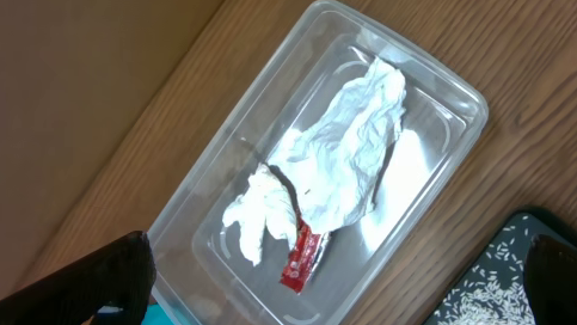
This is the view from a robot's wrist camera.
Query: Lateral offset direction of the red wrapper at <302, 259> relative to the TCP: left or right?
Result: left
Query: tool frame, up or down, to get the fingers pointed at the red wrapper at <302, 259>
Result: down
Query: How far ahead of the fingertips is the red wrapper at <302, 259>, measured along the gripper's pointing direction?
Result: 0.218 m
